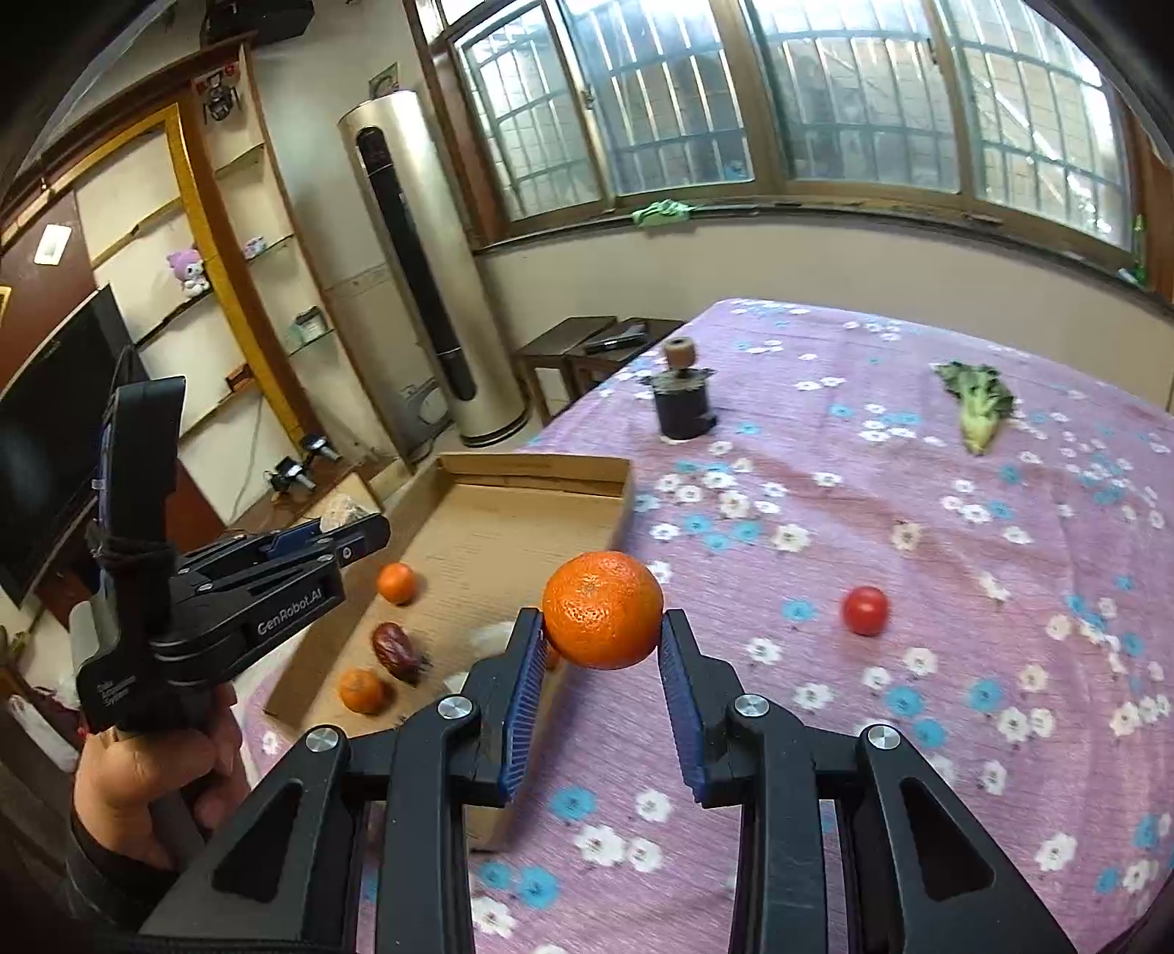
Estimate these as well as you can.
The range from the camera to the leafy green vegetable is 0.335 m.
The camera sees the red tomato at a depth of 0.232 m.
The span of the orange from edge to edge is 0.031 m.
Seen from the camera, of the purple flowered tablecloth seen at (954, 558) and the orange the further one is the purple flowered tablecloth.
